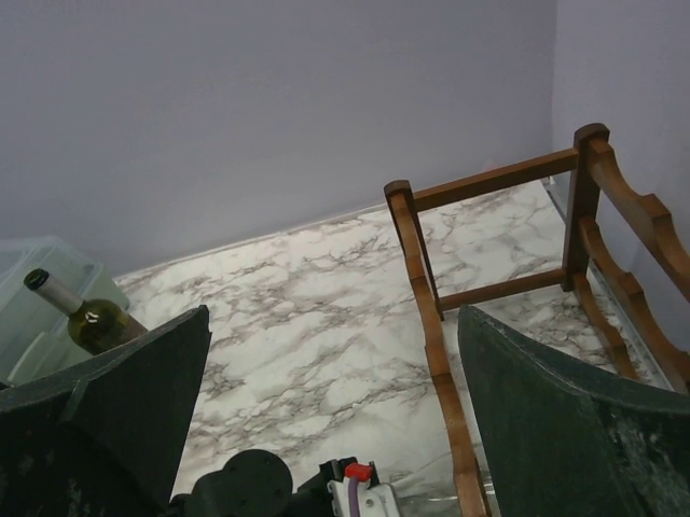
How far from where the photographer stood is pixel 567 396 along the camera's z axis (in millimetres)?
73

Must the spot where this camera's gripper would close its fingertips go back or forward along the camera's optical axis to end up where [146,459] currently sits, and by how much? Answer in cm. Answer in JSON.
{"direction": "back", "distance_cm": 4.7}

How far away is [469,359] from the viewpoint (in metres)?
0.132

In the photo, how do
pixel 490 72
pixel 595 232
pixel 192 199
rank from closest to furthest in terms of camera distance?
pixel 595 232, pixel 490 72, pixel 192 199

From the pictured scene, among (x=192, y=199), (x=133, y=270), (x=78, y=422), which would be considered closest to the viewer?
(x=78, y=422)

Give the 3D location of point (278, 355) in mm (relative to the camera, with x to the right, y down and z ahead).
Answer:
(-115, 155, 695)

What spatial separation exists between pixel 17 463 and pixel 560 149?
2.796 feet

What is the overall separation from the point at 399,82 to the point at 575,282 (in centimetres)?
41.2

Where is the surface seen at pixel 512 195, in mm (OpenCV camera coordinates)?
(299, -121, 768)

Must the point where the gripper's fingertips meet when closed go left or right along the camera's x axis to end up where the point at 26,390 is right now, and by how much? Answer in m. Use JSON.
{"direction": "left", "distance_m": 0.056}

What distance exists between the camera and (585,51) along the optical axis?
56.7 cm

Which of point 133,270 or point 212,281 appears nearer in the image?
point 212,281

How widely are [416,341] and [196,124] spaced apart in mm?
518

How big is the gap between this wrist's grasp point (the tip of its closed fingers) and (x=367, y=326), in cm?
53.9

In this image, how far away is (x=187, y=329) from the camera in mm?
128

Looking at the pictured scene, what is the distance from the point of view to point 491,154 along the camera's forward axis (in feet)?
2.632

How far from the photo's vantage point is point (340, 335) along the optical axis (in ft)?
2.245

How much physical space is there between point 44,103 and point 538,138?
858 mm

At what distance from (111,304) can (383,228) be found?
0.475 metres

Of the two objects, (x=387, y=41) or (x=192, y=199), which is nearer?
(x=387, y=41)

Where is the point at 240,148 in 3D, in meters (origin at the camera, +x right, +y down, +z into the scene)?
(-0.194, -0.205, 0.762)

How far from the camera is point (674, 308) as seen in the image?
1.657ft

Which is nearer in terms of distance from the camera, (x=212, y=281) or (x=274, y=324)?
(x=274, y=324)

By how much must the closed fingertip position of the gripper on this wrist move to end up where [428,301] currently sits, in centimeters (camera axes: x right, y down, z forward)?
(7.7, 1.6, 22.9)

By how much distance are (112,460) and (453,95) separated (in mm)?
738

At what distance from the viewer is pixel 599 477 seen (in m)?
0.064

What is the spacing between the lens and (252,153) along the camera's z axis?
771 millimetres
